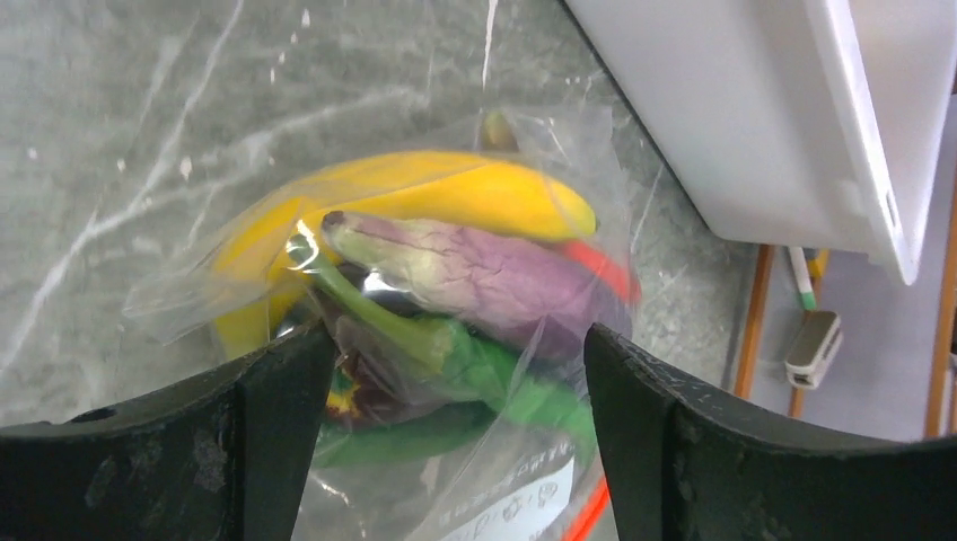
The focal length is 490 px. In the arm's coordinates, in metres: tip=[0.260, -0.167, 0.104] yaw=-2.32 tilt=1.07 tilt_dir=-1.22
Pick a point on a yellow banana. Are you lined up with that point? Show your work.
Yellow banana: at (473, 191)
Where the gripper would land if lowered straight down: (445, 328)
Gap right in the image ≈ 0.018 m
Gap up in the image ≈ 0.047 m
Image right, in the arm's axes = (cos(yaw), sin(yaw)) = (cos(-2.32), sin(-2.32)) = (-0.681, -0.732)
Image up, in the arm's axes = (-sin(yaw), cos(yaw)) = (0.732, -0.681)
Move = gap right · image right + gap up · image up = 0.018 · (-0.681, -0.732) + 0.047 · (0.732, -0.681) = (0.022, -0.045) m
New position = tip + move = (0.260, -0.167) + (0.022, -0.045) = (0.282, -0.212) m
Distance to move = √(0.022² + (-0.045)²) = 0.050 m
Lined up (within 0.02 m)? 0.050 ≥ 0.02, so no
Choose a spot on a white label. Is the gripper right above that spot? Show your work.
White label: at (523, 513)
Where the gripper would land if lowered straight down: (445, 328)
Gap right in the image ≈ 0.060 m
Gap up in the image ≈ -0.086 m
Image right, in the arm's axes = (cos(yaw), sin(yaw)) = (cos(-2.32), sin(-2.32)) = (-0.681, -0.732)
Image up, in the arm's axes = (-sin(yaw), cos(yaw)) = (0.732, -0.681)
Move = gap right · image right + gap up · image up = 0.060 · (-0.681, -0.732) + (-0.086) · (0.732, -0.681) = (-0.104, 0.015) m
New position = tip + move = (0.260, -0.167) + (-0.104, 0.015) = (0.156, -0.152) m
Distance to move = √((-0.104)² + 0.015²) = 0.105 m
Lined up (within 0.02 m)? 0.105 ≥ 0.02, so no
